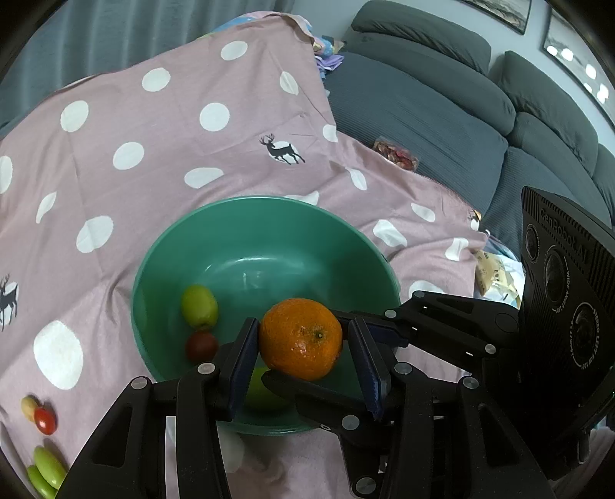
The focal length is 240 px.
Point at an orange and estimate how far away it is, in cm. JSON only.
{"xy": [301, 339], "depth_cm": 10.0}
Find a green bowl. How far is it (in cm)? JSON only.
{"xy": [246, 215], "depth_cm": 23.3}
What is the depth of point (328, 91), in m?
0.553
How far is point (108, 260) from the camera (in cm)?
21.9
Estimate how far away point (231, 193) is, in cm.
33.5
